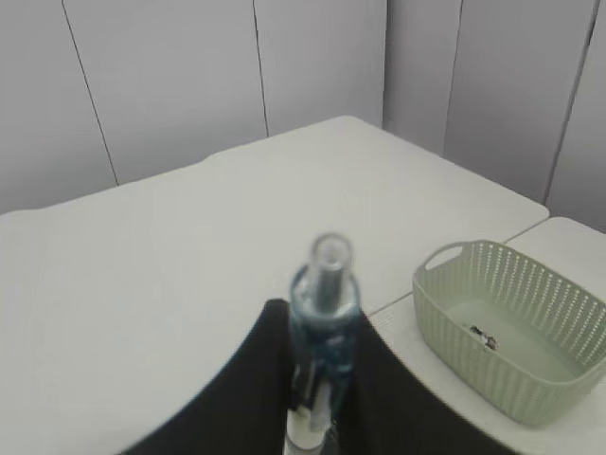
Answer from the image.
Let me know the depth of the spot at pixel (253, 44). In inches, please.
42
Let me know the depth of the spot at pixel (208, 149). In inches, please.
45
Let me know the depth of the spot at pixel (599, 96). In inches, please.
33
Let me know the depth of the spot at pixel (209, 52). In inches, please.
40
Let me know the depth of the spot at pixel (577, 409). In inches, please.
20
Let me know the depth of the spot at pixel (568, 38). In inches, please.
34
